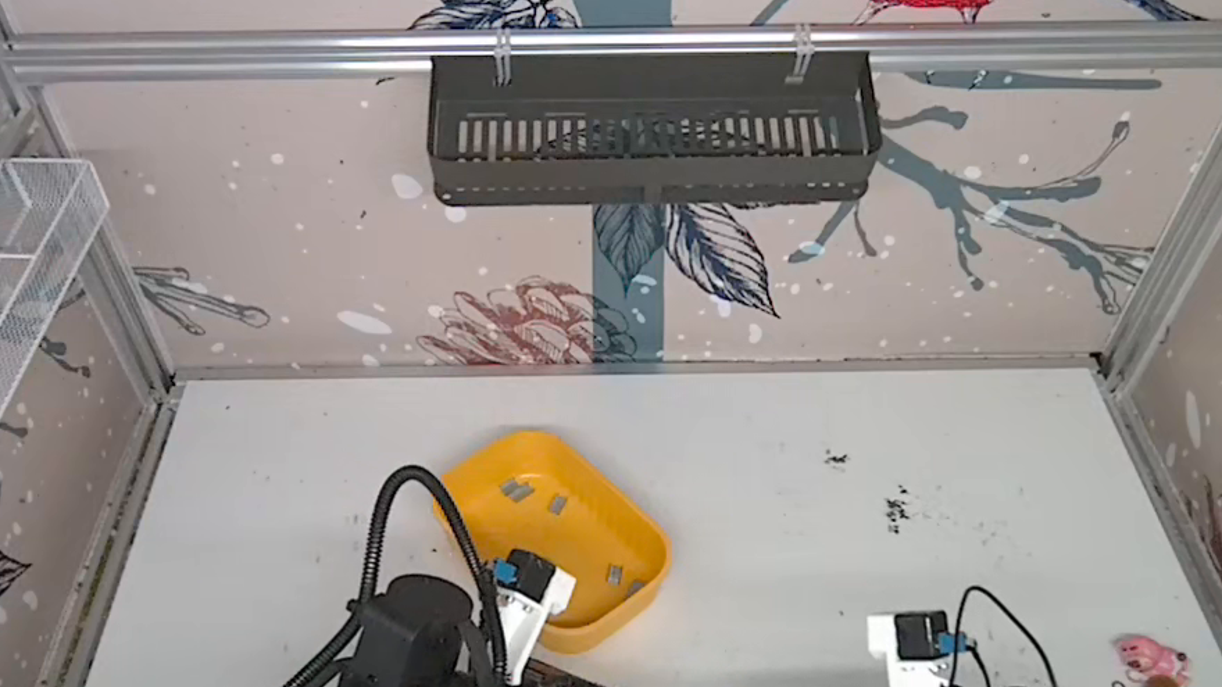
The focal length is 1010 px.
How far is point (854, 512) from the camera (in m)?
1.098
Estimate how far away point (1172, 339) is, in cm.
118.5
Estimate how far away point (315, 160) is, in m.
1.071
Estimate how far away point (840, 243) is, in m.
1.156
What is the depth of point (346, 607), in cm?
62.8
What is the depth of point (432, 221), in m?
1.129
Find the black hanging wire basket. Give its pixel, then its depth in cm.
(589, 132), 107.4 cm
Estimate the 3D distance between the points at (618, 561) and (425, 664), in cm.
43.9
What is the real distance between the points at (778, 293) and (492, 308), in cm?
34.4
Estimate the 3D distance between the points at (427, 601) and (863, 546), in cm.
58.5
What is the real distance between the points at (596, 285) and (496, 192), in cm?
28.5
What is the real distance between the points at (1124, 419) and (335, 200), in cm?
97.3
